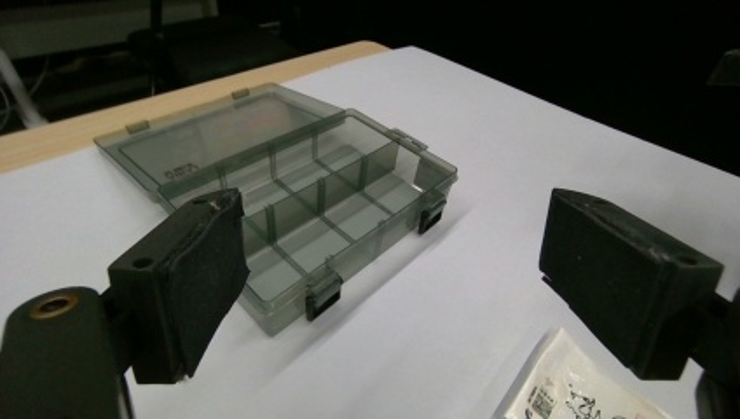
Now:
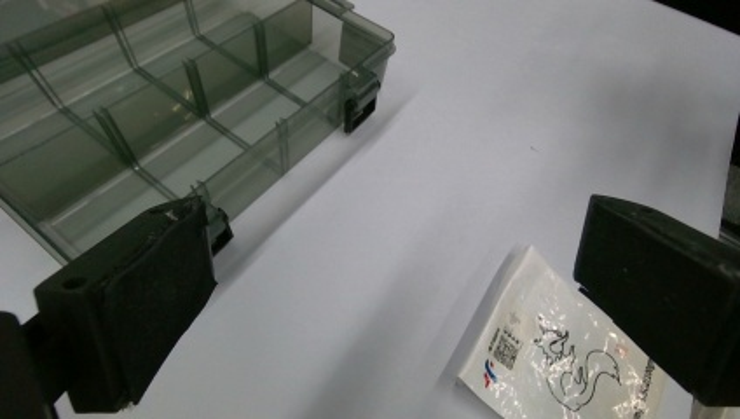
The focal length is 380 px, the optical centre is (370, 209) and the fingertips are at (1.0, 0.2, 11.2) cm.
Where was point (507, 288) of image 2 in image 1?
[542, 358]
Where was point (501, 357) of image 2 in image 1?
[538, 409]
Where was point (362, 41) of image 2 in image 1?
[433, 171]
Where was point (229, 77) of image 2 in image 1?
[335, 189]
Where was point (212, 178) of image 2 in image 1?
[338, 254]
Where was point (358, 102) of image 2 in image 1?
[430, 213]
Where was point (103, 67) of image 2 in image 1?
[257, 177]
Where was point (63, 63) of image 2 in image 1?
[237, 173]
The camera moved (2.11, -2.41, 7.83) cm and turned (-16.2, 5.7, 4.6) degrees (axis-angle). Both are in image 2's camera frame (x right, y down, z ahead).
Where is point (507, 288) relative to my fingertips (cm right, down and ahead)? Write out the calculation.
Match in image 1: (542, 358)
Lens distortion: small
Corrected for the turn = (542, 358) rotated by (16.2, -5.7, -4.6) degrees = (496, 229)
Parallax in y = 229 - 288 = -59 px
Pixels from centre = 229 - 209 = 20 px
Depth = (focal length * move down - pixels from centre * move ahead) / parallax = (380 * (-2.41) - 20 * 7.83) / (-59) = (-915.8 - 156.6) / (-59) = -1072.4 / (-59) = 18.2 cm
Right of the camera = (x - centre x) * depth / focal length = (507 - 370) * 18.2 / 380 = 6.6 cm
Down from the camera = (y - centre y) * depth / focal length = (288 - 209) * 18.2 / 380 = 3.8 cm
From the fingertips = (right, down, depth) - fingertips = (6.6, 3.8, 18.2) - (1.0, 0.2, 11.2) = (5.6, 3.6, 7.0) cm
Between the fingers? no
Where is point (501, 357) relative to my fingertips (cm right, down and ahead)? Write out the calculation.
Match in image 1: (538, 409)
Lens distortion: small
Corrected for the turn = (538, 409) rotated by (16.2, -5.7, -4.6) degrees = (491, 272)
Parallax in y = 272 - 357 = -85 px
Pixels from centre = 272 - 209 = 63 px
Depth = (focal length * move down - pixels from centre * move ahead) / parallax = (380 * (-2.41) - 63 * 7.83) / (-85) = (-915.8 - 493.29) / (-85) = -1409.09 / (-85) = 16.6 cm
Right of the camera = (x - centre x) * depth / focal length = (501 - 370) * 16.6 / 380 = 5.7 cm
Down from the camera = (y - centre y) * depth / focal length = (357 - 209) * 16.6 / 380 = 6.5 cm
From the fingertips = (right, down, depth) - fingertips = (5.7, 6.5, 16.6) - (1.0, 0.2, 11.2) = (4.7, 6.3, 5.4) cm
Between the fingers? no
